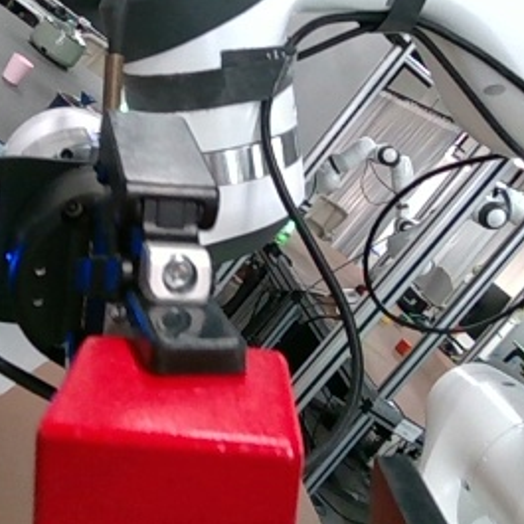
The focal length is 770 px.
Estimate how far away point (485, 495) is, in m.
0.718
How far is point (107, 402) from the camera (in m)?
0.151
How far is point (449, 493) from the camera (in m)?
0.752
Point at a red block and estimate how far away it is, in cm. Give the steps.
Pixel: (165, 473)
Opposite edges: (35, 491), (296, 499)
Span in pixels = sqrt((296 - 35)^2 + (499 - 491)^2) = 261 px
Actual span: about 4.9 cm
Distance = focal length * actual span / span in pixels = 770 * 4.9 / 261 = 14.5 cm
